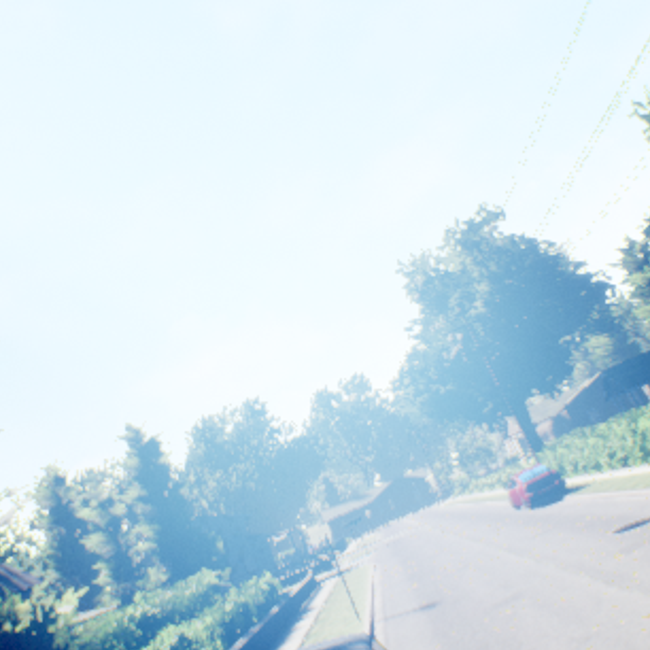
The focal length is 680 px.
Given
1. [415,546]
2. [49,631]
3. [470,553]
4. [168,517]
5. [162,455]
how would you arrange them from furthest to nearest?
[162,455] → [168,517] → [415,546] → [470,553] → [49,631]

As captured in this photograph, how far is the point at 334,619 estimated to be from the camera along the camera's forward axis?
21.3 m

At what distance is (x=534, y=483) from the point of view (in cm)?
3061

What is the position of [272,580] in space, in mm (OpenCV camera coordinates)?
(-2313, 10957, 29384)

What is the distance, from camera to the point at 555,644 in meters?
9.69

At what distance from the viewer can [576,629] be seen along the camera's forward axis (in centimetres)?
998

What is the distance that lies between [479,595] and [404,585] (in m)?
8.17

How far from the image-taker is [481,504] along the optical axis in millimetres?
52786

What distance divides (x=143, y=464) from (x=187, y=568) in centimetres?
860

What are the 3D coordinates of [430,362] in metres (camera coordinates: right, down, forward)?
(9.39, 3.34, 62.54)

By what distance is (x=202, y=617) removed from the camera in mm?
18441

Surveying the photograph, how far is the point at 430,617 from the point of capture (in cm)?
1568

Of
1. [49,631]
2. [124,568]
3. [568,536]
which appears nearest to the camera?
[49,631]

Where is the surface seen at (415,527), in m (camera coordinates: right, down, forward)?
(7.58, 17.38, 59.38)

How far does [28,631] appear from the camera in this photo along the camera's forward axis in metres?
8.38

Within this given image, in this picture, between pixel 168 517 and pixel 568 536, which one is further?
pixel 168 517

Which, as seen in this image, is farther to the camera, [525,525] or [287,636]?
[525,525]

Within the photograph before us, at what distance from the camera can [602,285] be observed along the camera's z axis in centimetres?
6984

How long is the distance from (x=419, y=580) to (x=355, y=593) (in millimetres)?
4092

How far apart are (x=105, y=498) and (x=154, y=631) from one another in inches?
2002

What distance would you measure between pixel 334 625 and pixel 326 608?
18.4 ft

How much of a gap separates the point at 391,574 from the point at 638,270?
97.6 ft
